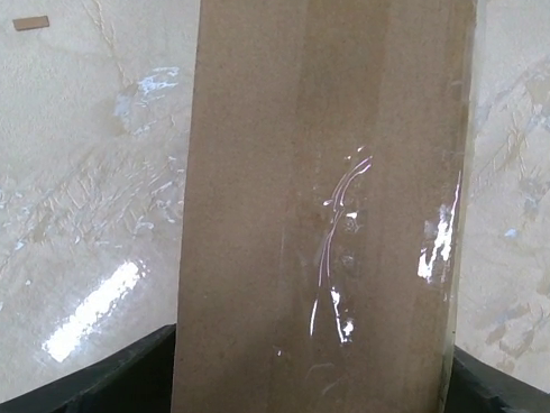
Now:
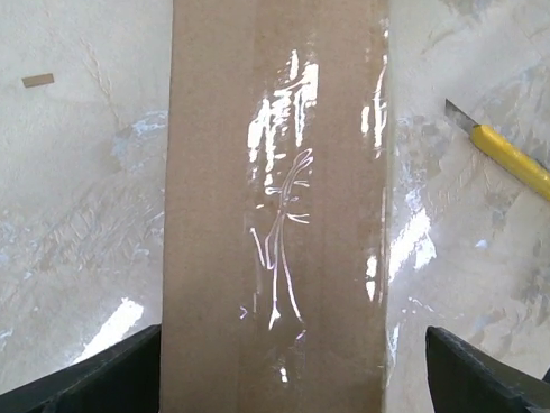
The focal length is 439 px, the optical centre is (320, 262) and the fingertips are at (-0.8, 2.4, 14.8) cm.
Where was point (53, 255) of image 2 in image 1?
[47, 224]
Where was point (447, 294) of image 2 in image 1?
[470, 285]
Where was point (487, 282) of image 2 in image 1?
[513, 274]
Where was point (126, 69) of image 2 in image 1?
[132, 15]
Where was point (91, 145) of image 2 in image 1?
[91, 102]
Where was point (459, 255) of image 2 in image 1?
[486, 244]
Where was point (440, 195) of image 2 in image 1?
[472, 179]
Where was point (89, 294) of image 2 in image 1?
[86, 269]
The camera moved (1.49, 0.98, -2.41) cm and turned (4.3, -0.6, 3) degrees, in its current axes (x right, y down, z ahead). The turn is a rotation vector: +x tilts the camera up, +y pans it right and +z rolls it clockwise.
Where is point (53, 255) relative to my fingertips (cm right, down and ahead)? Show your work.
Match in image 1: (47, 224)
Lens distortion: small
Without the rotation = (47, 224) rotated by (-4.3, 0.6, -3) degrees = (53, 271)
Disparity in y = 271 - 255 = 16 px
Pixels from centre = 271 - 262 = 9 px
Depth = (focal length × move down - pixels from centre × move ahead) / disparity = (439 × 0.98 - 9 × (-2.41)) / 16 = (430.22 - (-21.69)) / 16 = 451.91 / 16 = 28.2 cm
Right of the camera ≈ -17.4 cm
Down from the camera ≈ -0.5 cm
From the fingertips = (right, down, depth) - fingertips = (-17.4, -0.5, 28.2) - (-0.8, 2.4, 14.8) = (-16.6, -2.9, 13.4) cm
Would closing now pinch that exact spot? no
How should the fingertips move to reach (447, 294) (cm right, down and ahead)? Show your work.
Match in image 1: (470, 285)
Lens distortion: small
Without the rotation = (470, 285) rotated by (-4.3, 0.6, -3) degrees = (478, 310)
Disparity in x = 478 - 447 = 31 px
Pixels from centre = 478 - 320 = 158 px
Depth = (focal length × move right - pixels from centre × move ahead) / disparity = (439 × 1.49 - 158 × (-2.41)) / 31 = (654.11 - (-380.78)) / 31 = 1034.89 / 31 = 33.4 cm
Right of the camera = (x - centre x) × depth / focal length = (447 - 320) × 33.4 / 439 = 9.7 cm
Down from the camera = (y - centre y) × depth / focal length = (294 - 262) × 33.4 / 439 = 2.4 cm
From the fingertips = (right, down, depth) - fingertips = (9.7, 2.4, 33.4) - (-0.8, 2.4, 14.8) = (10.5, 0.0, 18.6) cm
Would closing now pinch that exact spot? no
